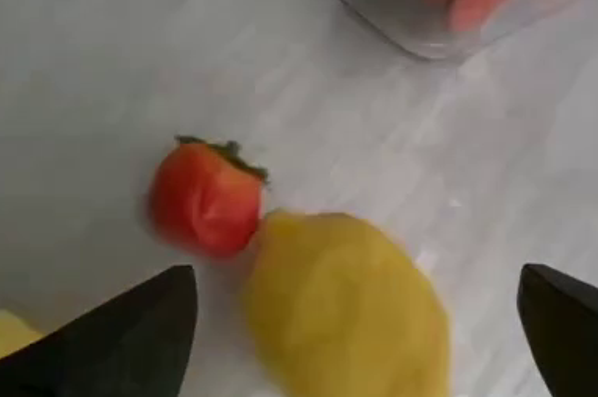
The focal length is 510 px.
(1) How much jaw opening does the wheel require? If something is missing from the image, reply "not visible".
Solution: not visible
